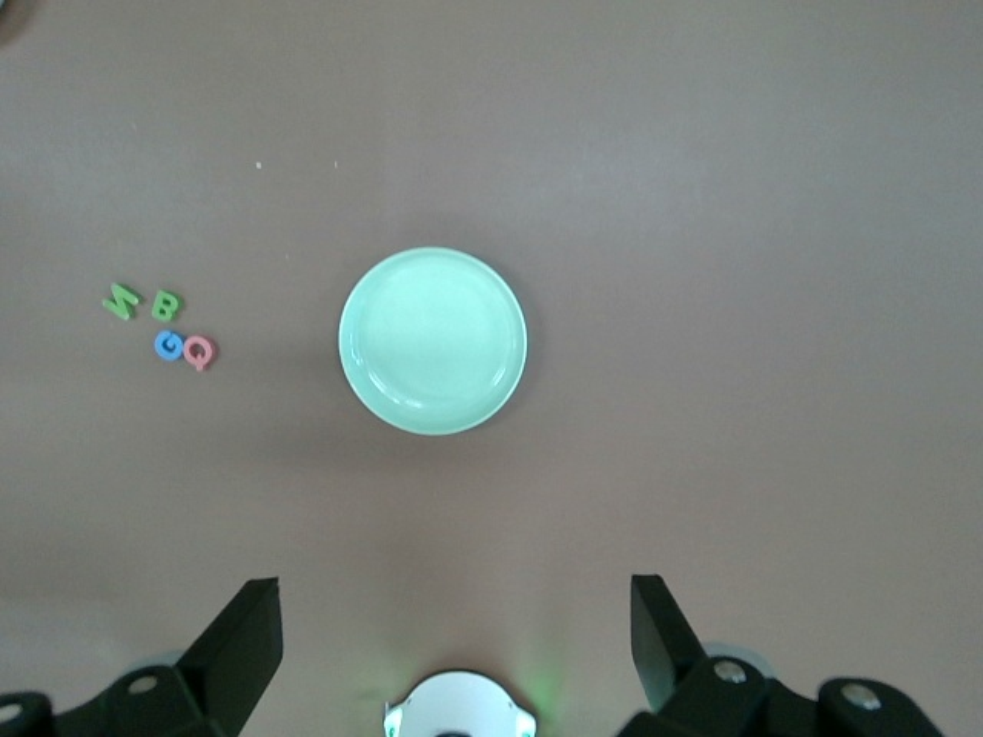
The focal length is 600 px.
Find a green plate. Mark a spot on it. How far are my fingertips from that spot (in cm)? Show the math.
Where the fingertips would meet: pixel (455, 587), depth ≈ 16.4 cm
Green plate: pixel (432, 333), depth ≈ 64.8 cm
Ahead = object depth - fingertip depth = 64.8 - 16.4 = 48.4 cm
Right of the fingertips ≈ -5.7 cm
Down from the fingertips ≈ -10.0 cm
Straight-line distance = √(ahead² + right² + down²) = √(48.4² + (-5.7)² + (-10.0)²) = 49.7 cm
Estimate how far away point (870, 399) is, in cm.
65.4
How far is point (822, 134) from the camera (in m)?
0.601
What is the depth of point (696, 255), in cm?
62.8
